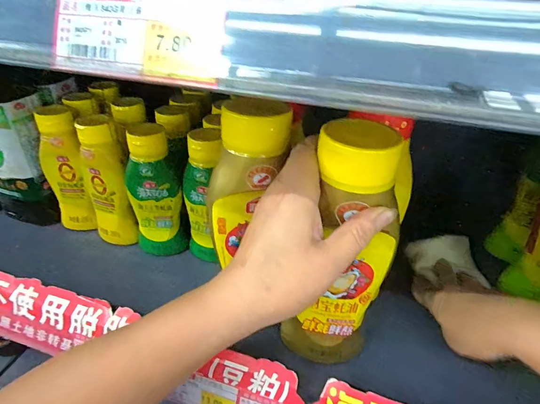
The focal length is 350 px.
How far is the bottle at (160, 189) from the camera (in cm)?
39.7
